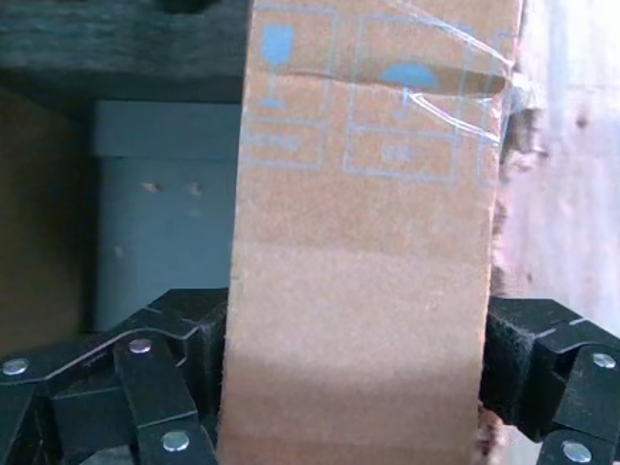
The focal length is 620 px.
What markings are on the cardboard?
It has blue printed symbols in outlined frames, including a wine glass and an umbrella.
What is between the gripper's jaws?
A brown cardboard box is between the black gripper jaws.
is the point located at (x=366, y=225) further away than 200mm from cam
No.
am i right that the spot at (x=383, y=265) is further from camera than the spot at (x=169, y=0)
No.
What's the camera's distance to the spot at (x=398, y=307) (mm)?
121mm.
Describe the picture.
A black two-jawed gripper holds a brown cardboard box, with a dark bluish-grey area to the left and a pale, blotchy surface to the right.
